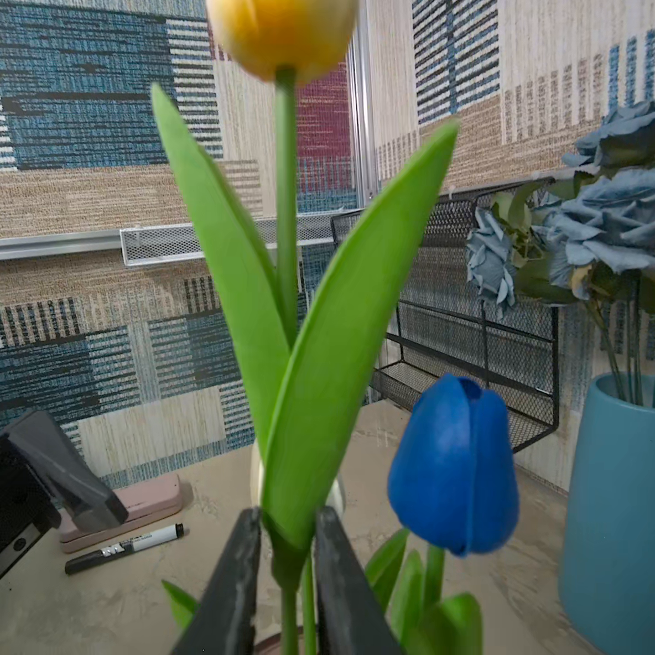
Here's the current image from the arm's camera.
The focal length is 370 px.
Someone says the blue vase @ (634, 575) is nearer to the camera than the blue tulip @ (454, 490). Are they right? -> no
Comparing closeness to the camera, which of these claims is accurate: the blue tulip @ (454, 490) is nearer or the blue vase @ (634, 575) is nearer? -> the blue tulip is nearer
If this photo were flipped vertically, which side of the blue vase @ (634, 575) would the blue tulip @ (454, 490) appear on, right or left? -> left
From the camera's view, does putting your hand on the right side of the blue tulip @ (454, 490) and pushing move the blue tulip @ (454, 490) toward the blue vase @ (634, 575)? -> no
